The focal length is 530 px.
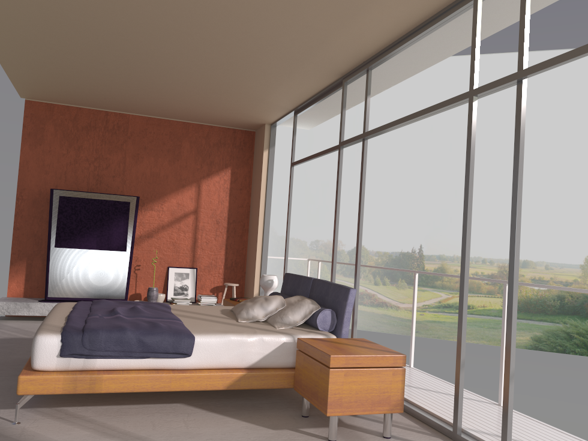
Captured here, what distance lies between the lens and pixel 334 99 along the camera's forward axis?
6.81 meters

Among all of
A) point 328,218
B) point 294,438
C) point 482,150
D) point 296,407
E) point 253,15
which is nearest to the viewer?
point 294,438

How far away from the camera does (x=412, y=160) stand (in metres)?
24.4

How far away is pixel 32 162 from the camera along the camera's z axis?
7.75 m

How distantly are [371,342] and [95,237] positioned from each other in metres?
5.00

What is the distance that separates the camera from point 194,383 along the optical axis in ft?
12.4

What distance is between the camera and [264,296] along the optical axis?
4922 mm

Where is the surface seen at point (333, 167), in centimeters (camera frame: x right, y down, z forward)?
(192, -257, 2563)

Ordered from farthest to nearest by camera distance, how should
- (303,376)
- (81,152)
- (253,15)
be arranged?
(81,152), (253,15), (303,376)

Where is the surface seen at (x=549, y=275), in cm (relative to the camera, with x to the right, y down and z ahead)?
(1061, 226, 2213)

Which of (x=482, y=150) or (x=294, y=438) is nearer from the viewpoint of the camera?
(x=294, y=438)

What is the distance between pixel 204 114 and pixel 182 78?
5.61ft

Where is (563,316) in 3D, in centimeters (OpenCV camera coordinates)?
(1101, 393, 2185)

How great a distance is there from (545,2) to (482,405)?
10.3 ft

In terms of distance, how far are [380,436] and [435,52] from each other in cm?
344

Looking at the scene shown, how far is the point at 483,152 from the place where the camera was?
2335 cm

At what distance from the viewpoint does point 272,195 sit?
87.3 feet

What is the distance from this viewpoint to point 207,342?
3.88 meters

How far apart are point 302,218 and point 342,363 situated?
74.1 feet

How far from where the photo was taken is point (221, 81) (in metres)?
6.32

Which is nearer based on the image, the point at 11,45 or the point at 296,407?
the point at 296,407

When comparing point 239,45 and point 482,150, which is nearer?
point 239,45

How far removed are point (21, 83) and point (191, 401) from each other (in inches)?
201
